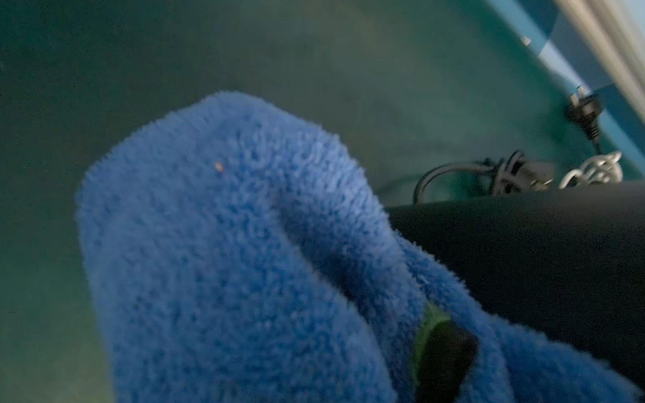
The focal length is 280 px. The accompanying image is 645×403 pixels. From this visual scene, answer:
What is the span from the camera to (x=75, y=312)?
0.464 ft

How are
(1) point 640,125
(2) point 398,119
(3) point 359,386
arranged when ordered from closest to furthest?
(3) point 359,386
(2) point 398,119
(1) point 640,125

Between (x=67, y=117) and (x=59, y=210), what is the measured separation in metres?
0.042

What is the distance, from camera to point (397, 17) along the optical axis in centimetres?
23.3

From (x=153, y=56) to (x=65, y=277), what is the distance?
11.2cm

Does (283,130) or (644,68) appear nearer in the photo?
(283,130)

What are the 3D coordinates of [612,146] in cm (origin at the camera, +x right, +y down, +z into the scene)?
(43.3, -7.6, 38.3)

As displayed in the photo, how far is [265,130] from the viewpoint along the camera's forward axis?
0.203 ft

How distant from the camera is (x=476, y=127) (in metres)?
0.268

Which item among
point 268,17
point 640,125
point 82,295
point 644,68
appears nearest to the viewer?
point 82,295

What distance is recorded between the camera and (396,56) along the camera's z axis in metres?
0.232

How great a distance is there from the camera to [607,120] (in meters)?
0.361

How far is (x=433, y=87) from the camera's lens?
248 millimetres

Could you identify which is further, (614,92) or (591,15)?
(614,92)

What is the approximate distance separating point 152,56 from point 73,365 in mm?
147

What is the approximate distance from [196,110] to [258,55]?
0.448 feet

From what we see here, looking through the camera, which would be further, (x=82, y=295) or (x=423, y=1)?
(x=423, y=1)

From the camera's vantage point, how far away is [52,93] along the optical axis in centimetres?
14.3

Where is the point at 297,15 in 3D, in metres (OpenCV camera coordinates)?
(-0.017, -0.122, 0.197)

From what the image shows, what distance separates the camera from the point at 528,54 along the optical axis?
31.0cm

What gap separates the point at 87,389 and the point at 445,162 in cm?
27.1

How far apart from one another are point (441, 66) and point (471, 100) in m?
0.046

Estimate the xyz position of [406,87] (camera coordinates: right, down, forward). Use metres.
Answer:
(0.072, -0.092, 0.235)
